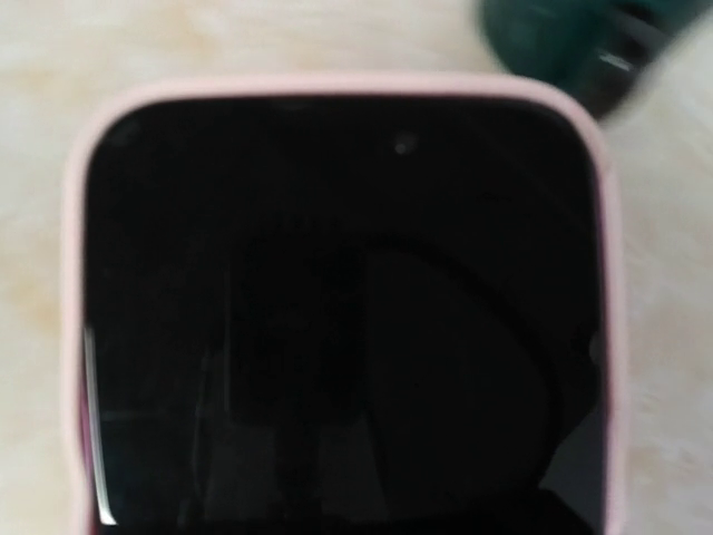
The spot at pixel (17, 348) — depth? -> approx. 0.167 m
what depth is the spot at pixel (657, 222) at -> approx. 0.214 m
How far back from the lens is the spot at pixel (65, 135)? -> approx. 0.188 m
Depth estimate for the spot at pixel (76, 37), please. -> approx. 0.199 m
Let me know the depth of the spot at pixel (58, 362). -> approx. 0.168 m
